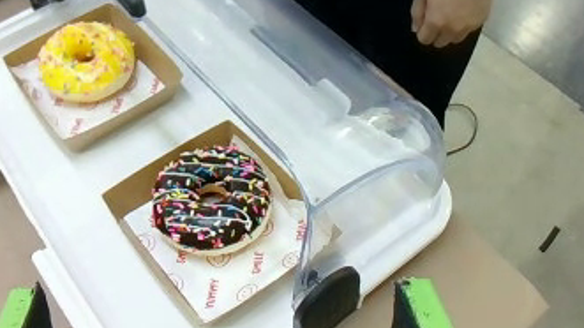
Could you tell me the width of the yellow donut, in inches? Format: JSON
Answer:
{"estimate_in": 3.7}
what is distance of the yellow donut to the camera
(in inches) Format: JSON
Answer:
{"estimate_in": 24.1}
